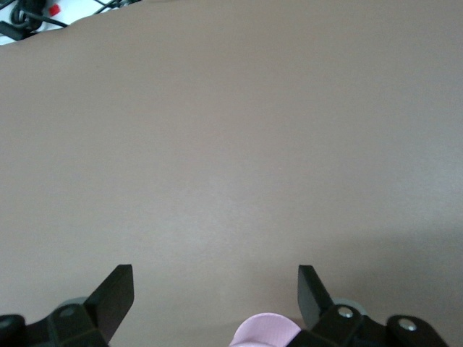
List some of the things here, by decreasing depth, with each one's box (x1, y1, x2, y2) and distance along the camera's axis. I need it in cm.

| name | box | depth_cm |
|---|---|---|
| black cable | [10, 0, 41, 32] | 44.8 |
| black cable | [22, 9, 68, 27] | 42.8 |
| pink plastic cup | [230, 313, 301, 347] | 25.4 |

